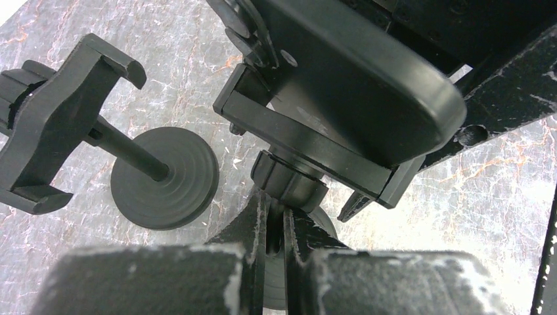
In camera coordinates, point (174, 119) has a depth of 332mm.
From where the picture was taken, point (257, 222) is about 95mm away.
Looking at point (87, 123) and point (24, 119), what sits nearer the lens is point (24, 119).
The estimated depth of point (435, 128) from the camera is 62mm.
